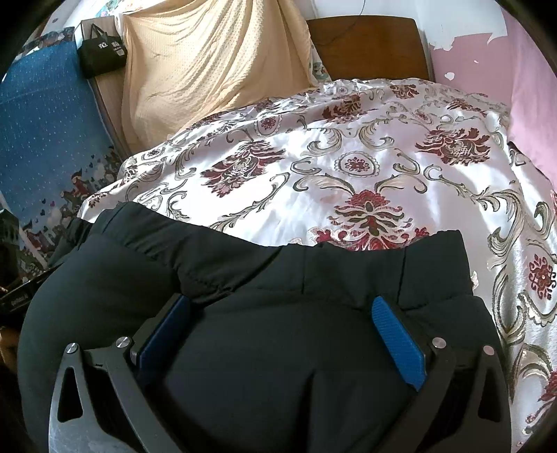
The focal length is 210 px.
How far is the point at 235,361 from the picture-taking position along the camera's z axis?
0.265 ft

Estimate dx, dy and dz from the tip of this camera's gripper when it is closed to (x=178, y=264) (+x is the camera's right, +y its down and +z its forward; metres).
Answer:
(-0.069, -0.017, 0.006)

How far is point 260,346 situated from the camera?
0.296 ft

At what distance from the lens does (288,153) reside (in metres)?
0.332

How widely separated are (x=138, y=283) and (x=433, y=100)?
815 mm

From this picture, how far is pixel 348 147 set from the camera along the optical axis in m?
0.303

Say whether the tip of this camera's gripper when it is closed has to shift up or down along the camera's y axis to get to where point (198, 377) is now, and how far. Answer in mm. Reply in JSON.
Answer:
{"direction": "down", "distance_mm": 21}

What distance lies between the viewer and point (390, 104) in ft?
1.445

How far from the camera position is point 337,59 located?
3.007 ft

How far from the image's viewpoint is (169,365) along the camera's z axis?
7.3 cm

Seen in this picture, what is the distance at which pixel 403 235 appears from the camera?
0.526 feet

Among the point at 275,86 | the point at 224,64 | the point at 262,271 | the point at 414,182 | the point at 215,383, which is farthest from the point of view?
the point at 275,86

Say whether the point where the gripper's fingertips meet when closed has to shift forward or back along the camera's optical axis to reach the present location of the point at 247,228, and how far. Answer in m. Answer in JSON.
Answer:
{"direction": "forward", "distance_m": 0.097}

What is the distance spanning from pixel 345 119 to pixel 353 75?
0.954 m

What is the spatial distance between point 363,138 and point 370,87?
73.9cm

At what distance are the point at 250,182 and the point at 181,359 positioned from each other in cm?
25.8

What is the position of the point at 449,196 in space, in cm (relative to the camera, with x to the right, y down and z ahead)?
(18.8, -4.4, 17.5)

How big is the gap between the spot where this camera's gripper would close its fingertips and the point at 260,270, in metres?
0.021

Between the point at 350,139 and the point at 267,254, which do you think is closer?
the point at 267,254

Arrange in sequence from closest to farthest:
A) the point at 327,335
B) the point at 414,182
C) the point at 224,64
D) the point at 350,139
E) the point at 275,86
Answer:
the point at 327,335 → the point at 414,182 → the point at 350,139 → the point at 224,64 → the point at 275,86

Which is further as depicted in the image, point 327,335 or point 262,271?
point 262,271

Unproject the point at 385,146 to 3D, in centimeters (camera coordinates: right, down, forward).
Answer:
(16.7, -13.9, 28.2)

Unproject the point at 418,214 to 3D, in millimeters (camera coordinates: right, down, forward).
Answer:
(136, -21, 174)

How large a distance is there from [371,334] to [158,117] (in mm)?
1208

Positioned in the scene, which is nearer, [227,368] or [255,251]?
[227,368]

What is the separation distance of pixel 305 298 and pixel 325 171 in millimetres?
194

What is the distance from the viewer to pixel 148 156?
501mm
